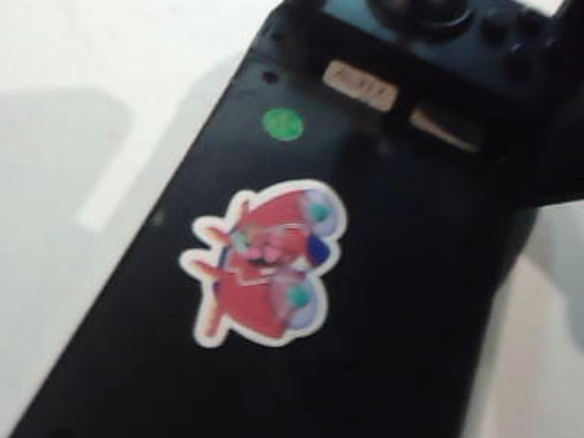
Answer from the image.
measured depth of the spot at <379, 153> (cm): 18.3
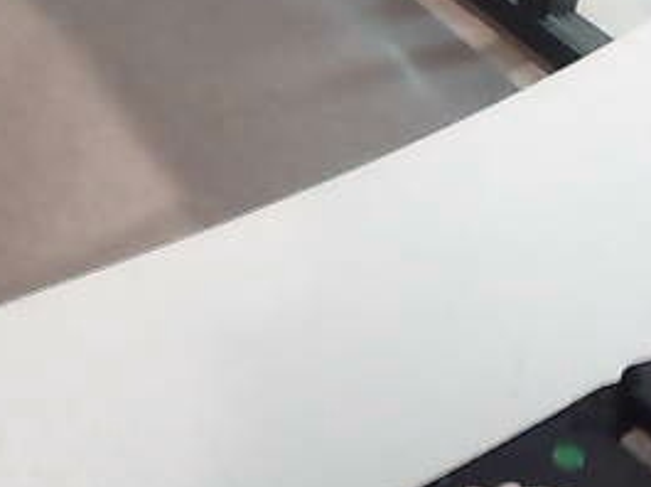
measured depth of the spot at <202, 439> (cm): 41.1
